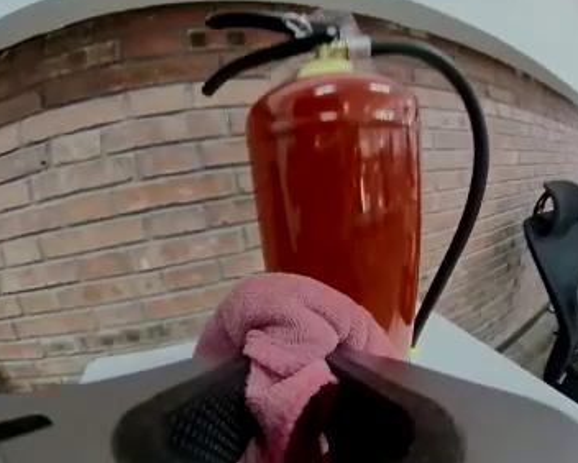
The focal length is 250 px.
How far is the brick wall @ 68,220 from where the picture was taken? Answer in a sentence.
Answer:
The brick wall @ 68,220 appears at a camera distance of 40.5 centimetres.
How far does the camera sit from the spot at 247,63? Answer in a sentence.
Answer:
Measured from the camera, the spot at 247,63 is 16.8 centimetres away.
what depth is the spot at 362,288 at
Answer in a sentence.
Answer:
Along the camera's viewing axis, the spot at 362,288 is 15.4 centimetres out.
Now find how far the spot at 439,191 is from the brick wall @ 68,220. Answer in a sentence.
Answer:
Taking depth into account, the brick wall @ 68,220 and the spot at 439,191 are 92.1 centimetres apart.
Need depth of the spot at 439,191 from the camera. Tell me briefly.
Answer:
The depth of the spot at 439,191 is 65.6 centimetres.
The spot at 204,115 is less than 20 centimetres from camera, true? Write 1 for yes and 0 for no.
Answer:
0
